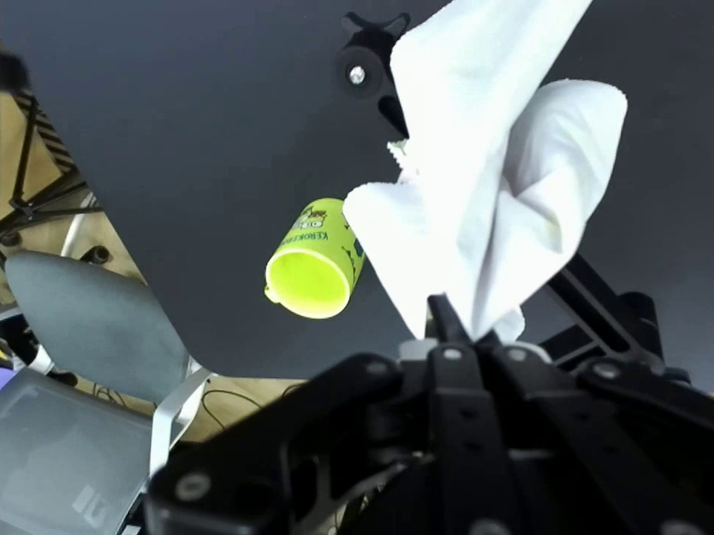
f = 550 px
Which is at a greater distance from the camera, the grey chair at (67, 436) or the white towel at (480, 172)? -> The grey chair
Which has the larger depth value, the stand at (608, 312) or point (601, 252)? -> Point (601, 252)
Distance of point (694, 321) from the lens? I need it in mm. -> Around 556 mm
What's the length of the vector from the white towel at (480, 172) to the stand at (608, 312)? I need it in mm. -> Around 178 mm
Find the depth of point (553, 357). I need it in mm. -> Around 365 mm
which is nearer, point (30, 442) or point (151, 39) -> Point (151, 39)
